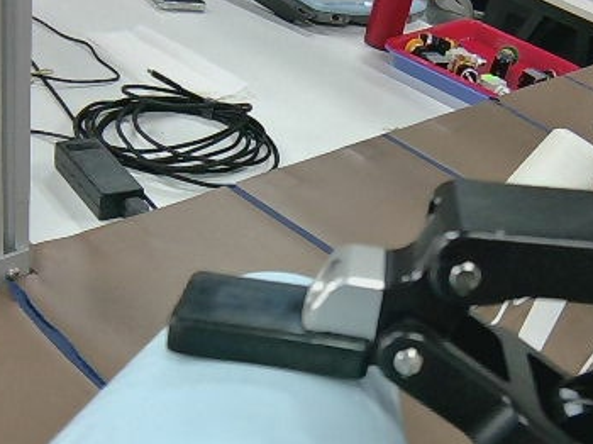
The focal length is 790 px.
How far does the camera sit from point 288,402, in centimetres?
Approx. 13.8 centimetres.
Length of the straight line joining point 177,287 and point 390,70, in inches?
Approx. 31.2 inches.
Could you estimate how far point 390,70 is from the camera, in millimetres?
Approx. 1282 millimetres.
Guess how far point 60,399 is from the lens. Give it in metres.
Approx. 0.474 metres.
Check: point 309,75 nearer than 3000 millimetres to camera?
Yes.
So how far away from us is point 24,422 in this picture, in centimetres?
Approx. 45.5 centimetres.
